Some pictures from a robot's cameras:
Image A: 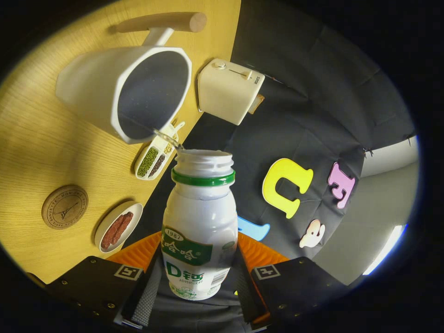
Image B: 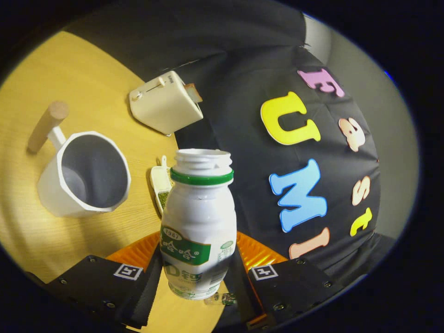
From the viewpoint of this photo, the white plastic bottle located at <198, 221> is 8.2 centimetres away.
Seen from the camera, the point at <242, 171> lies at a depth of 74.1 centimetres.
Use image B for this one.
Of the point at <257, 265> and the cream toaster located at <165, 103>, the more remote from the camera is the cream toaster located at <165, 103>.
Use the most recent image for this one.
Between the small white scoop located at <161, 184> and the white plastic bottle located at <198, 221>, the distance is 31.3 centimetres.
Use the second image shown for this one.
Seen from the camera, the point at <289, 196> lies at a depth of 71.2 centimetres.
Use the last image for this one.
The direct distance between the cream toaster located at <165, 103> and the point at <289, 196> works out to 71.4 centimetres.
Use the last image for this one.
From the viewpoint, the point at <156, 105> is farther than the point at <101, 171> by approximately 23.2 centimetres.
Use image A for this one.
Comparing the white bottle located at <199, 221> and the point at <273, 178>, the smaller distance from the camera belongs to the white bottle located at <199, 221>.
